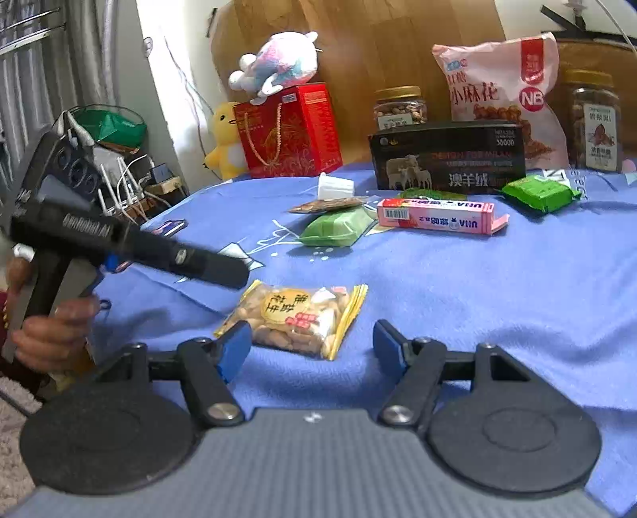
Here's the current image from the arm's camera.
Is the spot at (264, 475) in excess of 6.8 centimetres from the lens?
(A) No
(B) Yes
(A)
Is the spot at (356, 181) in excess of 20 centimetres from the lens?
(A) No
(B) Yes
(B)
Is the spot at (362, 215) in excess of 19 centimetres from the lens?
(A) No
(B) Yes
(B)
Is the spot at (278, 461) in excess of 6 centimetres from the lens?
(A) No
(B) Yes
(A)
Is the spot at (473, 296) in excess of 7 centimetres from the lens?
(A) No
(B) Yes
(B)
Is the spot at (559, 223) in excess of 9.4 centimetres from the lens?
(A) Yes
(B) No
(A)
